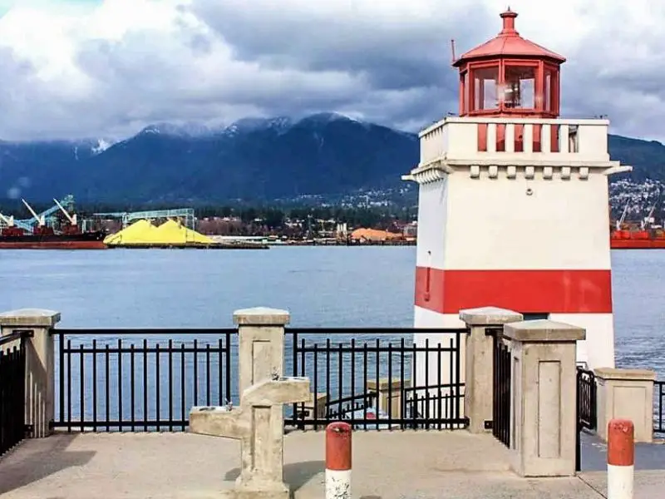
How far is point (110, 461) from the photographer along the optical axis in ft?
34.1

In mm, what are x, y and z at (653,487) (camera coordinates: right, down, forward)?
(2734, 2027, 9234)

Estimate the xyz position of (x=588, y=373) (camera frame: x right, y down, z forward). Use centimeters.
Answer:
(393, 189, 1662)

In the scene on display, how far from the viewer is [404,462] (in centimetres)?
1034

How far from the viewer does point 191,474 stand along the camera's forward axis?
9.88 m

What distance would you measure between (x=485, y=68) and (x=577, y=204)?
3220mm

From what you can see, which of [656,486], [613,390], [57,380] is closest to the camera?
[656,486]

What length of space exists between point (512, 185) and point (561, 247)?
1547 mm

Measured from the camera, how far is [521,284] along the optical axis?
2044 centimetres

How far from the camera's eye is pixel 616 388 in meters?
15.9

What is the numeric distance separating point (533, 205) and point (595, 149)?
1597 mm

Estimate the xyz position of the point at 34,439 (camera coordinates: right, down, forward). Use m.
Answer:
(-3.13, 2.00, 11.41)

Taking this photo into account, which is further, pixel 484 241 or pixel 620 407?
pixel 484 241

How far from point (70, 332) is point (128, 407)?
21245 millimetres

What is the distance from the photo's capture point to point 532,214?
67.1 ft

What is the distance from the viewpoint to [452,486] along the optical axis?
945 cm

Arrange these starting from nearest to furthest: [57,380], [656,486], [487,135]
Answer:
[656,486] < [487,135] < [57,380]

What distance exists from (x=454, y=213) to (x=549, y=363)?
10724 millimetres

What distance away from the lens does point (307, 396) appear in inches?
355

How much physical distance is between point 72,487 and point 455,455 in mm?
3709

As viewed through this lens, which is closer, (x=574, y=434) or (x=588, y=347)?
(x=574, y=434)

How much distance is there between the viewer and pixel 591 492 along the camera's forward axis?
916 centimetres
